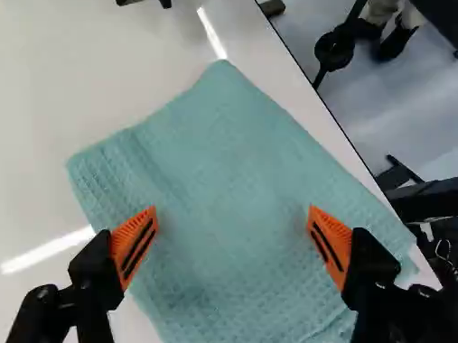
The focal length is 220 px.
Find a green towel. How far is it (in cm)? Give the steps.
Position in the image: (236, 292)
Opposite edges: (135, 297), (337, 163)
Size in pixels = √((337 - 135)² + (297 - 163)²) = 242 px
Actual size ≈ 21.0 cm
Distance = focal length · actual size / size in pixels = 220 · 21.0 / 242 = 19.1 cm
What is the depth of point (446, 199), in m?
0.417
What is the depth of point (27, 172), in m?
0.201
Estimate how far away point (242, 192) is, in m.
0.196
